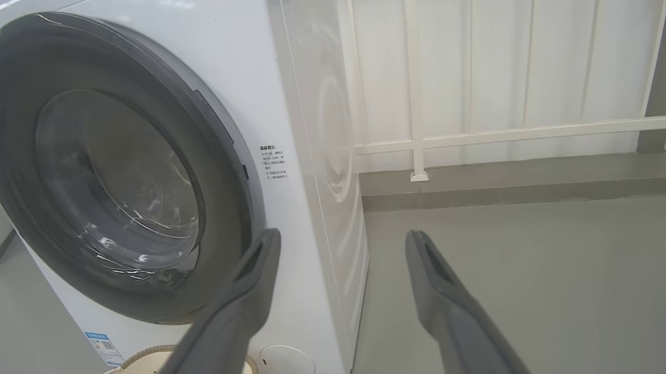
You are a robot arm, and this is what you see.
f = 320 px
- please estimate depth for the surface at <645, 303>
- 0.661 metres
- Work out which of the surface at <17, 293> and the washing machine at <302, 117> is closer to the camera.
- the washing machine at <302, 117>
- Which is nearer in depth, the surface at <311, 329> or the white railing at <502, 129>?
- the surface at <311, 329>
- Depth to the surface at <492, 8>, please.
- 1.158 metres
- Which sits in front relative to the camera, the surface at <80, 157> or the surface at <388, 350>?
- the surface at <80, 157>
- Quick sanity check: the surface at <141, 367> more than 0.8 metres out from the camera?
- no
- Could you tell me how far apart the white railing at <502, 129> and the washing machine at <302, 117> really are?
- 1.137 metres
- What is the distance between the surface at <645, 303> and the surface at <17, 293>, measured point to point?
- 1.976 metres
